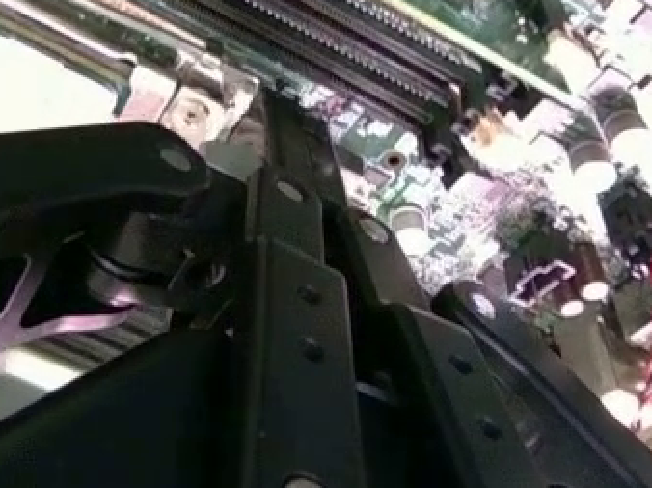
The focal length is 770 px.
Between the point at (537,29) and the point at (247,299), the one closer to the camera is the point at (247,299).
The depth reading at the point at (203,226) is 11.0 cm.
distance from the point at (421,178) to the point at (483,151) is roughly 2.9 cm
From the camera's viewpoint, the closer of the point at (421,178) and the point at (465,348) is the point at (465,348).
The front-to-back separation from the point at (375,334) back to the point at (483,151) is 4.4 cm.
